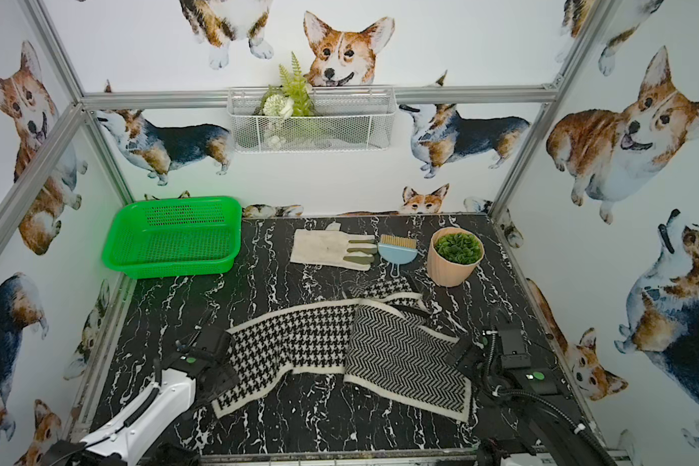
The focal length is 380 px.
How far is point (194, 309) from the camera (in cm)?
102.8
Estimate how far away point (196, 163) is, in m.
1.115
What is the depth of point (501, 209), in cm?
123.8
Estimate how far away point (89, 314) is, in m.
0.989
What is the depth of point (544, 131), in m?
1.022
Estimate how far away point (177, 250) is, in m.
1.161
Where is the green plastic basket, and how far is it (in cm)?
(144, 238), 118.5 cm
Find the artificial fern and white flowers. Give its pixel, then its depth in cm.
(290, 101), 82.8 cm
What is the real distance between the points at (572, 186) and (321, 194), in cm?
68.1
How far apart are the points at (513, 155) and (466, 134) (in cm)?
17.5
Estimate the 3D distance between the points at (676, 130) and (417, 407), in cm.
73.0
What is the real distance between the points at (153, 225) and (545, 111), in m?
1.172
